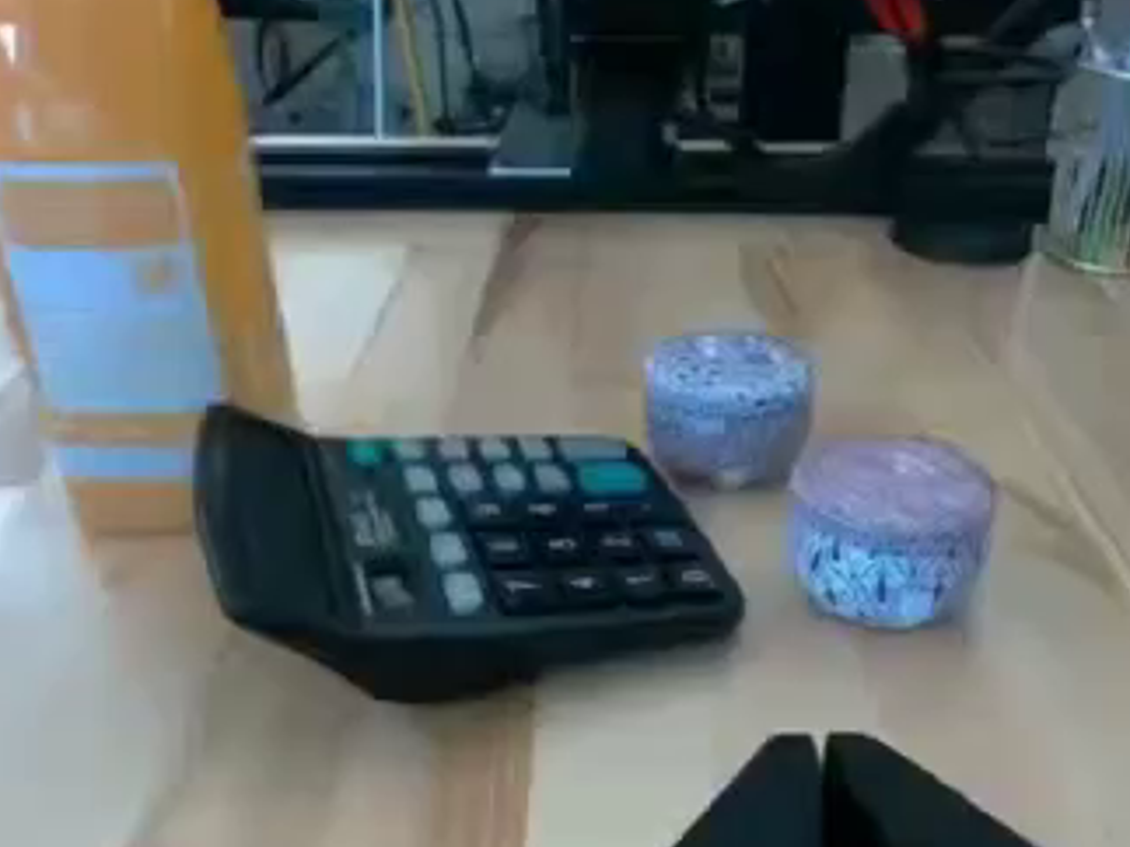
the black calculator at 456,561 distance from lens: 0.32 m
